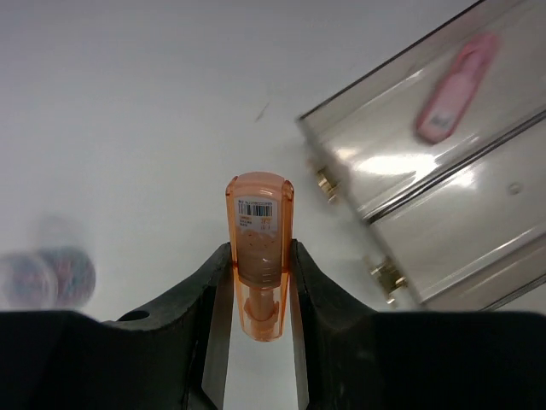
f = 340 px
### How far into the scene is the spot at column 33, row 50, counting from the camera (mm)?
Approximately 321 mm

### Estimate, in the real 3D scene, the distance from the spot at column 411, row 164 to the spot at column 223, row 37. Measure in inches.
Approximately 7.6 in

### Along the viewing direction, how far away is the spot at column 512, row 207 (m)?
Approximately 0.249 m

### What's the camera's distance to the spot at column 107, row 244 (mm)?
Approximately 301 mm

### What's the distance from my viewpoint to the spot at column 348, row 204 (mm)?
Approximately 270 mm

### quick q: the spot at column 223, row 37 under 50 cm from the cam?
Yes

